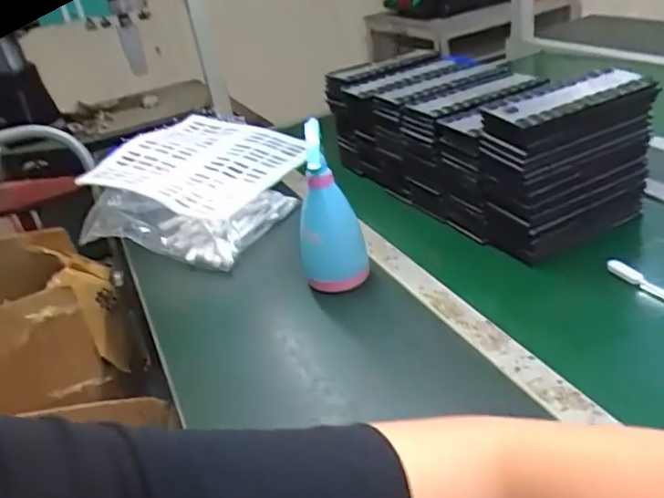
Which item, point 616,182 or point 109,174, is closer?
point 616,182

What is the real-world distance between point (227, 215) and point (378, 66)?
0.376 meters

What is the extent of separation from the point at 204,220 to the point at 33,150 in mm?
814

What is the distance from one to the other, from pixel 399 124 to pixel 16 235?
76.4cm

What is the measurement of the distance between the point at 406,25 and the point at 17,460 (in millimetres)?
2297

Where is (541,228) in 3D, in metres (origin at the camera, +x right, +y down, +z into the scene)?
(0.250, -0.024, 0.705)

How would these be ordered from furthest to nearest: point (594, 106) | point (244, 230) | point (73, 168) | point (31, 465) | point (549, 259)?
point (73, 168), point (244, 230), point (549, 259), point (594, 106), point (31, 465)

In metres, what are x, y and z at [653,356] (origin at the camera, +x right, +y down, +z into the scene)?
(0.326, 0.109, 0.599)

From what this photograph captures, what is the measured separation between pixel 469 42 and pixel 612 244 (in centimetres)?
157.6

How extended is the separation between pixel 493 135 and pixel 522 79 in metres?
0.179

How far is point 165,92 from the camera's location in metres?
1.631

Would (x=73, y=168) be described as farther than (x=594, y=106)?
Yes

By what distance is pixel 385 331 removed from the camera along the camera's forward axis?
696 millimetres

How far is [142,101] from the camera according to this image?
1.628 m

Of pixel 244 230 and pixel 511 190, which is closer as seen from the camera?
pixel 511 190

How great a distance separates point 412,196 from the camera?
2.914 ft

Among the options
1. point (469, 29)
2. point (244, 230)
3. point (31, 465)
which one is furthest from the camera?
point (469, 29)

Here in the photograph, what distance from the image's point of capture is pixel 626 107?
689 mm

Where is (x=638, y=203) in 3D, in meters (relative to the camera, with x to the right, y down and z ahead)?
(0.397, -0.059, 0.766)

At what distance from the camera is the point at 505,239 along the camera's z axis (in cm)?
74.2

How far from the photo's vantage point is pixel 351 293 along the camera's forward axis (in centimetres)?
72.9

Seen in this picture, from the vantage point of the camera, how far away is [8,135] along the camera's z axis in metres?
1.418

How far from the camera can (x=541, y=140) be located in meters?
0.654
